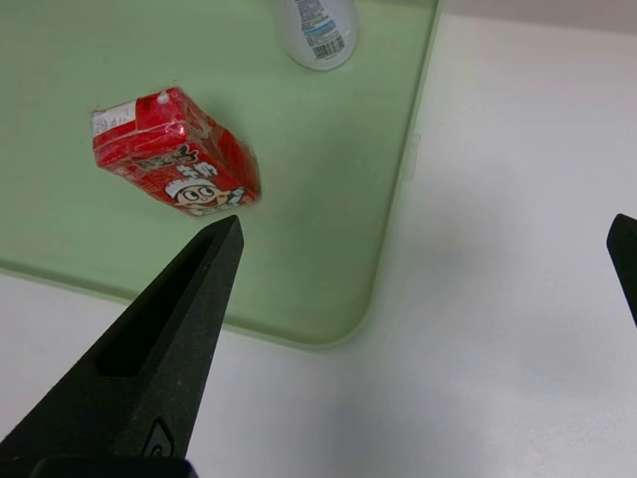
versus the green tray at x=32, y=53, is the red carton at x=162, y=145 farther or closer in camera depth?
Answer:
closer
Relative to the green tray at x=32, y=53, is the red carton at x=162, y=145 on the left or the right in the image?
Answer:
right
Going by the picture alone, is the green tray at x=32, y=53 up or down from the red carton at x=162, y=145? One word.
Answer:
up
